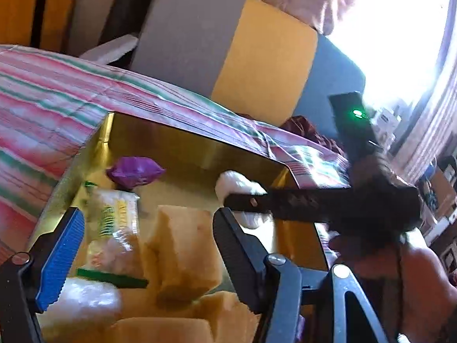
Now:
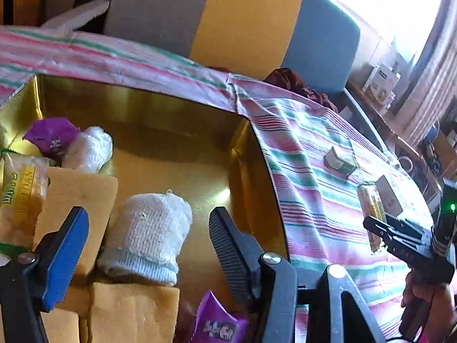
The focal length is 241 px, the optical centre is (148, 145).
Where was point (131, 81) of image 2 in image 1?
[182, 125]
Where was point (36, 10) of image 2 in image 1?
[61, 37]
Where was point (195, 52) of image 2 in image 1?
[217, 95]
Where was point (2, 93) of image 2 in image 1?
[61, 122]
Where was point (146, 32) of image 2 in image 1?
[171, 72]
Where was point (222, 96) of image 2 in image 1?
[256, 143]
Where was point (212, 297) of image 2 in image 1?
hidden
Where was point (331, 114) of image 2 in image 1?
[339, 159]
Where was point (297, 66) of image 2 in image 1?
[309, 114]
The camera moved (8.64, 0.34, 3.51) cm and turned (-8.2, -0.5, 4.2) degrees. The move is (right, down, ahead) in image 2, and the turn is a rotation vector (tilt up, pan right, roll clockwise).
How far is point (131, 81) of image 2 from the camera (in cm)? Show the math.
Match in image 1: (182, 125)
Lens distortion: small
Corrected for the turn = (182, 125) rotated by (8.2, 0.5, -4.2) degrees = (182, 87)
Shift in x = 182 - 131 = 51 px
Pixels from centre = 182 - 148 = 34 px
Depth = (focal length * move right - pixels from centre * move ahead) / shift = (241 * 8.64 - 34 * 3.51) / 51 = (2082.24 - 119.34) / 51 = 1962.9 / 51 = 38.5 cm
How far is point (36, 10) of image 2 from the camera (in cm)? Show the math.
Match in image 1: (61, 37)
Lens distortion: too large to triangulate
Depth by eye: about 106.3 cm
